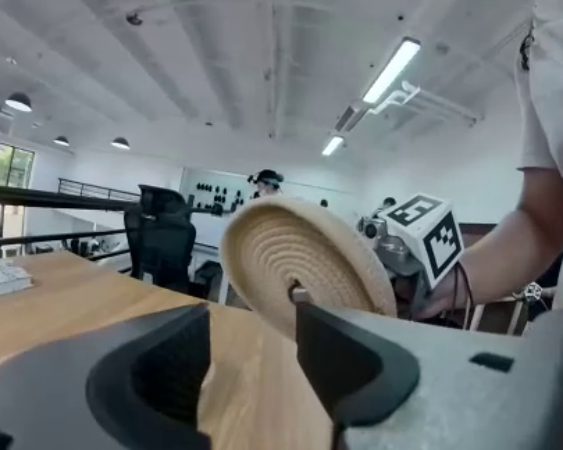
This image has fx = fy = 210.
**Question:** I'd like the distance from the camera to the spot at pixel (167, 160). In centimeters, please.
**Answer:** 519.2 cm

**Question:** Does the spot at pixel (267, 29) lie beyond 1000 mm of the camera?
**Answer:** yes

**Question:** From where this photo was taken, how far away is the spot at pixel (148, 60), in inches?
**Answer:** 110.9 in

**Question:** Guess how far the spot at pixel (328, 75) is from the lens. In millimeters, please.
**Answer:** 2908 mm

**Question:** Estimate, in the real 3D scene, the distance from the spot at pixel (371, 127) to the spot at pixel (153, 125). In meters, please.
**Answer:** 5.738 m

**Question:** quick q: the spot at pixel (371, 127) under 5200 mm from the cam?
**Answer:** yes

